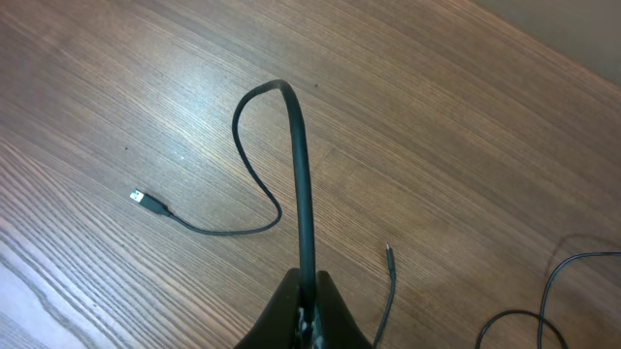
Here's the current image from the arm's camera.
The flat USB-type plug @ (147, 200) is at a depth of 36.8 centimeters.
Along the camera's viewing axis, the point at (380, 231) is 37.5 centimeters out.
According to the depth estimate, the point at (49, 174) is 37.7 centimeters from the camera.
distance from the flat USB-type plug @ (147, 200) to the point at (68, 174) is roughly 10.6 centimeters
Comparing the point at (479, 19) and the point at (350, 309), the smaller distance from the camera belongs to the point at (350, 309).
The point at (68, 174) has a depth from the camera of 37.7 centimeters.
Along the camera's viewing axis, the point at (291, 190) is 38.1 centimeters out.
